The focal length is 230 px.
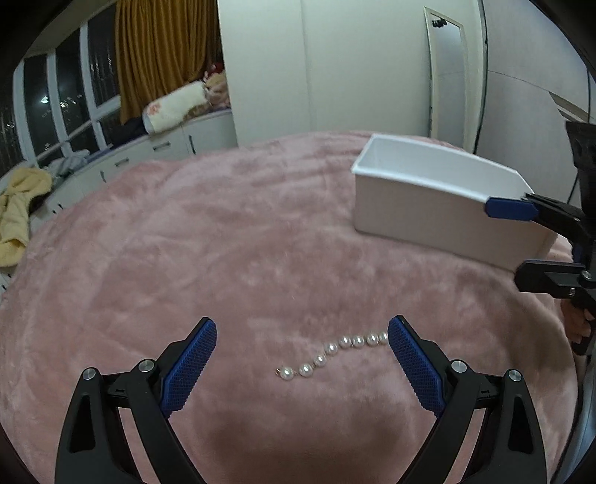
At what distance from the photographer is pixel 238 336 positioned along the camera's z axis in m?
0.204

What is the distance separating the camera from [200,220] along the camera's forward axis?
0.336 meters

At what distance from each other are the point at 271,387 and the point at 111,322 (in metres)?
0.199

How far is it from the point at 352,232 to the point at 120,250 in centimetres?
36.2

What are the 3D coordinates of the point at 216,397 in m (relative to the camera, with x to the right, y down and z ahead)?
(-0.072, 0.121, 0.160)

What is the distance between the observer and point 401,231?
27.6cm

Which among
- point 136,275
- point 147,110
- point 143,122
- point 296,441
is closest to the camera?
point 296,441

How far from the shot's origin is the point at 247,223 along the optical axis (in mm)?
325

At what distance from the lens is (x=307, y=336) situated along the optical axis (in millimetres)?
205

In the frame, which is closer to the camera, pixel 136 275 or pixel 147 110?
pixel 136 275

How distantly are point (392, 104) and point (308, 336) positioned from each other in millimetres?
1417

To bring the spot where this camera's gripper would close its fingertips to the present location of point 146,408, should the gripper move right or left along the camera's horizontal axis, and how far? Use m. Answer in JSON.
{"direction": "left", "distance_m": 0.045}

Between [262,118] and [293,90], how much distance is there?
8.25 inches

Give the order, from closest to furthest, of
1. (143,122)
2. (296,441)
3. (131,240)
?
1. (296,441)
2. (131,240)
3. (143,122)

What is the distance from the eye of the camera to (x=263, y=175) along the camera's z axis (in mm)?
437

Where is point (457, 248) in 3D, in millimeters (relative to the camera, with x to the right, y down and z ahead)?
(206, -11, 251)

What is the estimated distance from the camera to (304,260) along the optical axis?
0.888ft

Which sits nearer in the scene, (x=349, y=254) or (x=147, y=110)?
(x=349, y=254)

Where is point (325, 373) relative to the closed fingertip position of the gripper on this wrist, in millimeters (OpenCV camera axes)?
(21, 67, 49)

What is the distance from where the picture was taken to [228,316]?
0.219m

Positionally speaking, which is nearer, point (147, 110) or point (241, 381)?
point (241, 381)

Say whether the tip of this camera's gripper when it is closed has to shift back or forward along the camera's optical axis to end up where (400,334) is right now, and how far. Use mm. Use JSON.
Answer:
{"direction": "back", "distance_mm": 35}

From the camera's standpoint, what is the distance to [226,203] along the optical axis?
37.1 centimetres

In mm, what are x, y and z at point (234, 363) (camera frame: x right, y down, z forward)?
(-60, 96, 185)

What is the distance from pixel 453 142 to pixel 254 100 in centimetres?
138.9

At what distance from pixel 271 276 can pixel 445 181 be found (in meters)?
0.337

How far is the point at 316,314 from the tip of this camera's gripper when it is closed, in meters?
0.094
